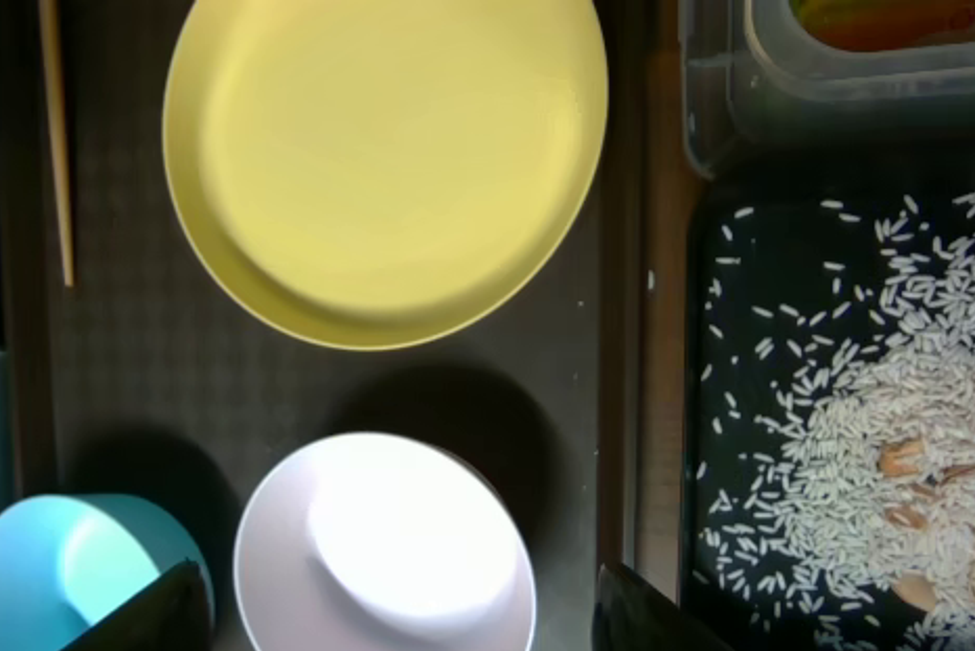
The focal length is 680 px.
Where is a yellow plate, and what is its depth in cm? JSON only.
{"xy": [383, 124], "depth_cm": 28.3}
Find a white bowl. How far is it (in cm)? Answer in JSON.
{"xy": [383, 576], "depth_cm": 30.1}
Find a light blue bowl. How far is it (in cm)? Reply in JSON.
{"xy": [72, 555], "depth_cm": 35.1}
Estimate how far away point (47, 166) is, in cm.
33.8
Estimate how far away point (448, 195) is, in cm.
27.7
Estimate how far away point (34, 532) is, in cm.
32.5
